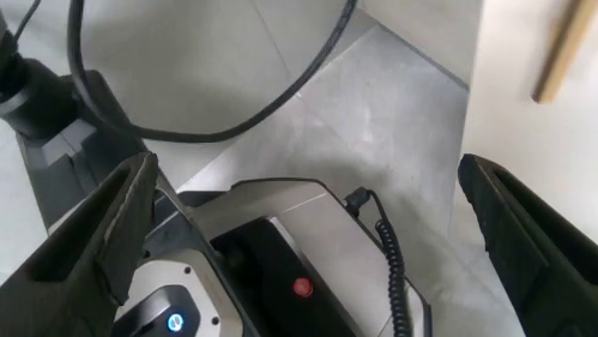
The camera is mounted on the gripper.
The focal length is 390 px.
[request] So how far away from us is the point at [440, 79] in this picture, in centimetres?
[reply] It's about 86.7cm away.
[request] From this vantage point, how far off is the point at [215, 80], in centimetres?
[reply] Roughly 82.0cm from the viewpoint.
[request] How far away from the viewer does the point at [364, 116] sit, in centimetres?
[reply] Roughly 89.7cm from the viewpoint.
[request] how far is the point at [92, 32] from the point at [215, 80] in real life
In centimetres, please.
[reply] That's roughly 25.1cm.
